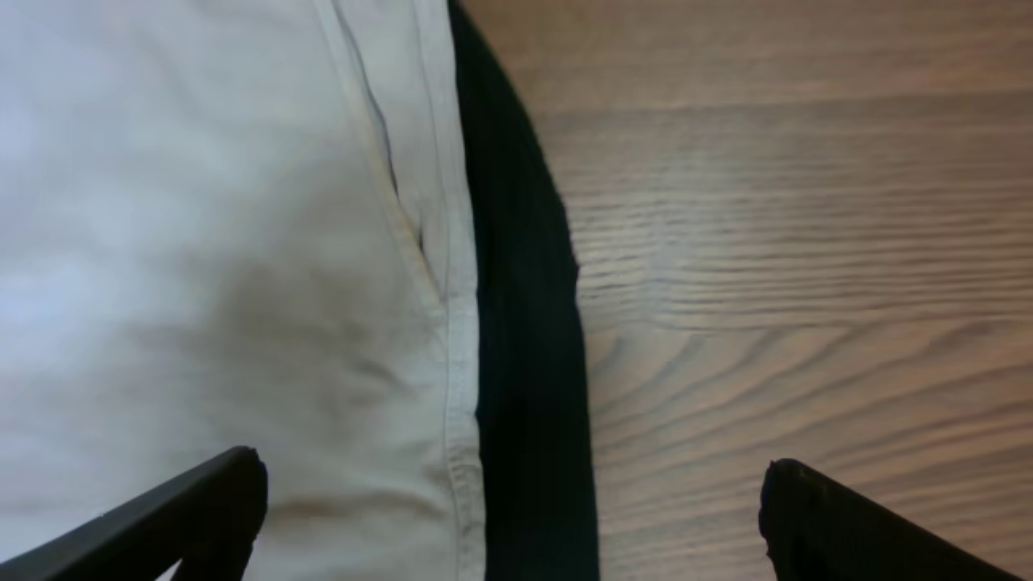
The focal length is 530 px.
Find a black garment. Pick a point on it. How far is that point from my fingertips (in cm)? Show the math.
Where the fingertips would meet: at (513, 478), depth: about 9.5 cm
Black garment: at (533, 409), depth: about 20.5 cm
Ahead = object depth - fingertip depth = 20.5 - 9.5 = 11.0 cm
Right of the fingertips: about 0.7 cm
Down from the fingertips: about 1.2 cm
Total distance = sqrt(ahead^2 + right^2 + down^2) = sqrt(11.0^2 + 0.7^2 + 1.2^2) = 11.1 cm
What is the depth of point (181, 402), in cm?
16.4
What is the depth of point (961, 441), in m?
0.212
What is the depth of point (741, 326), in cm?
21.0
